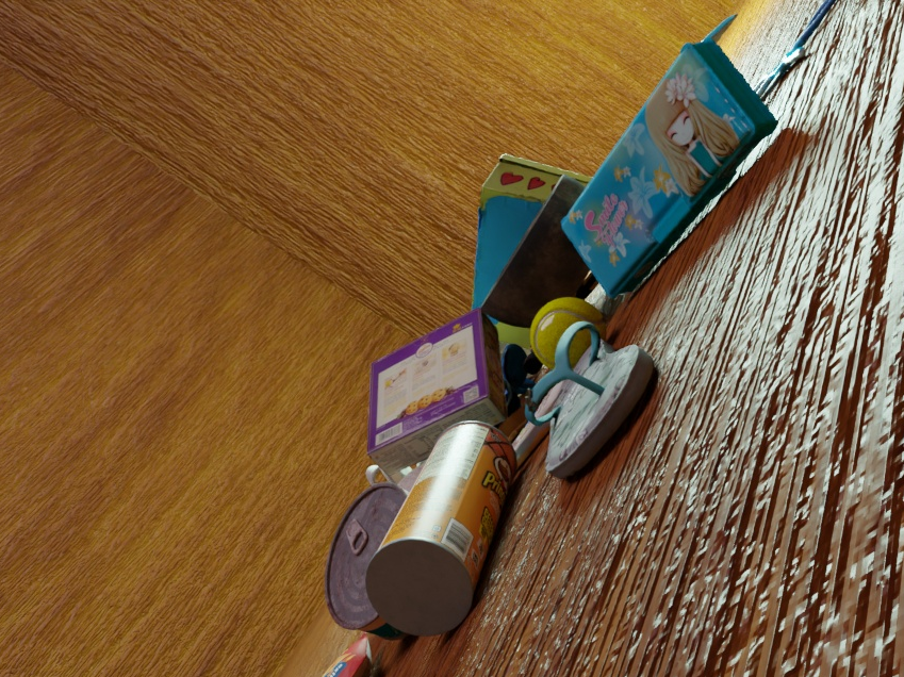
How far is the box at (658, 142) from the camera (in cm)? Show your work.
Opposite edges: (731, 18), (610, 295)
Actual span parallel to the image plane ≈ 25.7 cm
Span in the image = √((731 − 610)² + (295 − 18)²) = 302 px
Focal length ≈ 980 px
Depth = focal length × actual span / span in the image = 980 × 25.7 / 302 = 83.4 cm
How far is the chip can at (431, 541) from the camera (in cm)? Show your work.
Opposite edges: (497, 429), (397, 629)
Actual span parallel to the image plane ≈ 17.2 cm
Span in the image = √((497 − 397)² + (629 − 429)²) = 224 px
Depth = focal length × actual span / span in the image = 980 × 17.2 / 224 = 75.2 cm
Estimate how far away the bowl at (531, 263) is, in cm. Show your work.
Opposite edges: (582, 184), (499, 320)
Actual span parallel to the image plane ≈ 16.3 cm
Span in the image = √((582 − 499)² + (320 − 184)²) = 159 px
Depth = focal length × actual span / span in the image = 980 × 16.3 / 159 = 100.5 cm
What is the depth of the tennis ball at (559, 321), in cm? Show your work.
Opposite edges: (529, 331), (605, 331)
Actual span parallel to the image plane ≈ 6.5 cm
Span in the image = 605 − 529 = 76 px
Depth = focal length × actual span / span in the image = 980 × 6.5 / 76 = 83.8 cm
